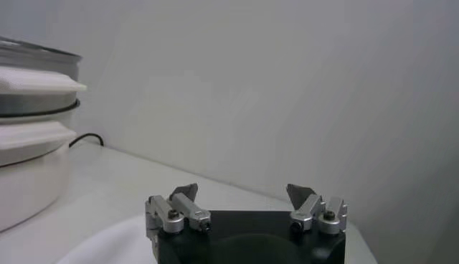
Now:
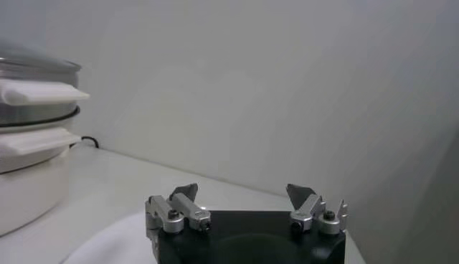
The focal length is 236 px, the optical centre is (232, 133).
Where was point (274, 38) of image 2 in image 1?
[286, 32]
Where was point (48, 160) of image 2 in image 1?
[43, 155]
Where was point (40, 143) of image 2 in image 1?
[30, 136]
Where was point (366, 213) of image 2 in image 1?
[382, 222]
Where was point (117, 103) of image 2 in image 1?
[122, 99]
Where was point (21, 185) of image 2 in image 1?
[10, 182]
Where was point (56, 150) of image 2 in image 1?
[50, 145]
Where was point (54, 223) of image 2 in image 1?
[47, 223]
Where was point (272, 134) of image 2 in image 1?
[282, 135]
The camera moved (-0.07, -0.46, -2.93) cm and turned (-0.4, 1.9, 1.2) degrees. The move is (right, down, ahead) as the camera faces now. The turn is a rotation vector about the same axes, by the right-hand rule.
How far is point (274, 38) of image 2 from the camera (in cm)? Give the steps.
Match in image 1: (286, 32)
Lens distortion: small
Corrected for the turn = (286, 32) rotated by (0.4, -1.9, -1.2) degrees = (276, 30)
Shift in y = 30 - 38 = -8 px, too small to triangulate
Estimated depth ~ 50.9 cm
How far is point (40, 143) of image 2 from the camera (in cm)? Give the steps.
Match in image 1: (30, 136)
Lens distortion: small
Corrected for the turn = (30, 136) rotated by (0.4, -1.9, -1.2) degrees = (16, 139)
Shift in x = 16 - 40 = -24 px
Pixels from centre = 16 - 232 = -216 px
Depth = (focal length * move right - pixels from centre * move ahead) / shift = (236 * (-0.07) - (-216) * (-2.93)) / (-24) = (-16.52 - 632.88) / (-24) = -649.4 / (-24) = 27.1 cm
